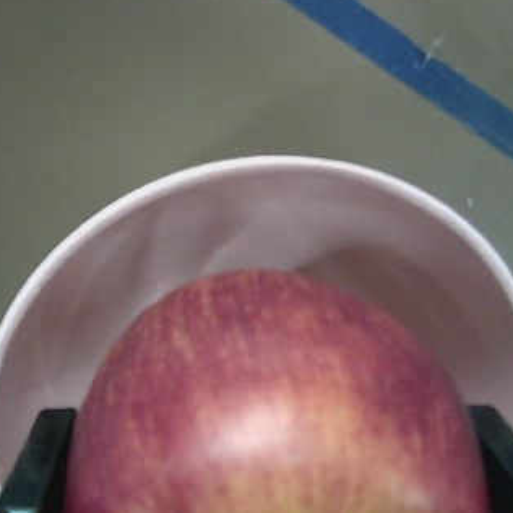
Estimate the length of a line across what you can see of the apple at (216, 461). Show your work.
Actual size ≈ 6.7 cm
Opposite edges: (68, 461), (479, 461)
Size in pixels = 479 - 68 = 411 px
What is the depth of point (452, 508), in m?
0.113
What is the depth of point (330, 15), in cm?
18.7
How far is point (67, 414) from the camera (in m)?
0.148
